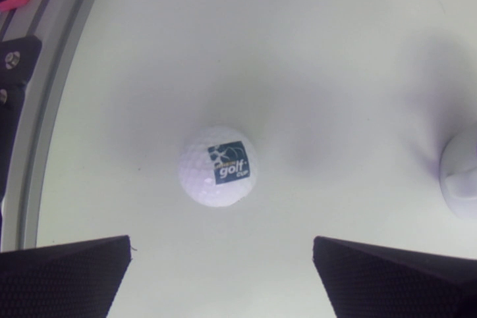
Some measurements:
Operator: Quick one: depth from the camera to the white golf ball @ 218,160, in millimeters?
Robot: 142 mm, roughly.
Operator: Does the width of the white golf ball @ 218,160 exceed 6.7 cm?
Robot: no
